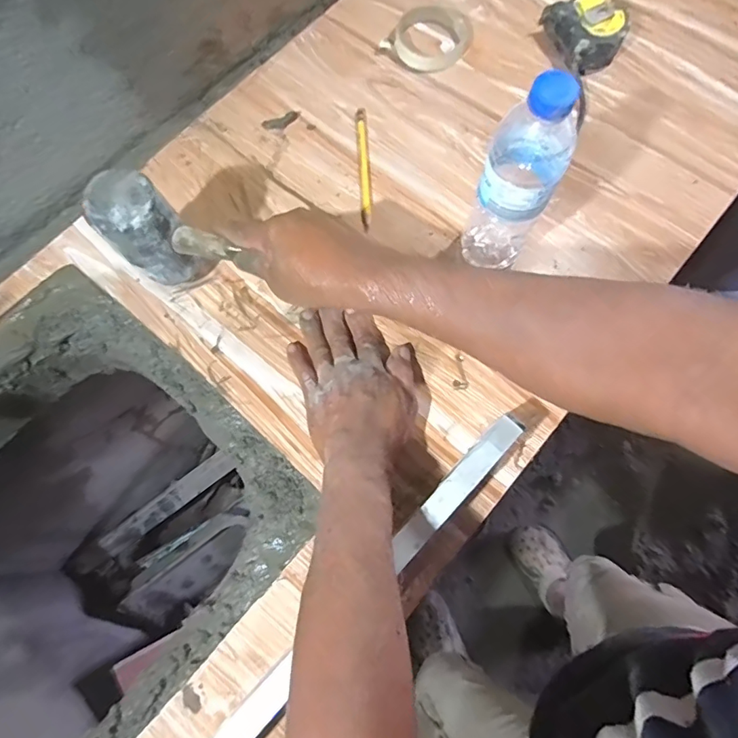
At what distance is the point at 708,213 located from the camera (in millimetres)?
551

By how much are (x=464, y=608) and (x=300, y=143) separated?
3.906ft

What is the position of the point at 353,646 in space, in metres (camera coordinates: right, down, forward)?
(-0.009, 0.161, 0.284)

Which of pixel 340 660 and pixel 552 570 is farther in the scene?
pixel 552 570

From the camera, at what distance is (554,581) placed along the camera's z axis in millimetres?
1244

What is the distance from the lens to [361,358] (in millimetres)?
483

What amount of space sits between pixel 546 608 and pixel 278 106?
1.28 metres

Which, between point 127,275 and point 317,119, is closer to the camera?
point 127,275

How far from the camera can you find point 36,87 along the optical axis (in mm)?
461

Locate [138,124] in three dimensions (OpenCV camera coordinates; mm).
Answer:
(-269, -285, 574)

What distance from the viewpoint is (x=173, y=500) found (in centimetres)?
120.3

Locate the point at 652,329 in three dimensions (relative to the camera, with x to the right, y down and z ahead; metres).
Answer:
(0.162, -0.022, 0.280)

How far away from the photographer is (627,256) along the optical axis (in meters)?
0.54

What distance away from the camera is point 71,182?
55.5cm

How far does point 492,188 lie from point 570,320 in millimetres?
168

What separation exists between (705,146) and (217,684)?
30.34 inches

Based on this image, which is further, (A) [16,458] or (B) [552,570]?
(B) [552,570]

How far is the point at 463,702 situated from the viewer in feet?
2.35

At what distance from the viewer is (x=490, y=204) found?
43.0 cm

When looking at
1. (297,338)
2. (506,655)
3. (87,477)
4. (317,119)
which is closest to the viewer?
(297,338)

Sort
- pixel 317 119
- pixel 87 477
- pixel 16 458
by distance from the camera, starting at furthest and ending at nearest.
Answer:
pixel 87 477 → pixel 16 458 → pixel 317 119

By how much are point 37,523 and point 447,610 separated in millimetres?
970

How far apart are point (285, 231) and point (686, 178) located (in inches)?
18.97
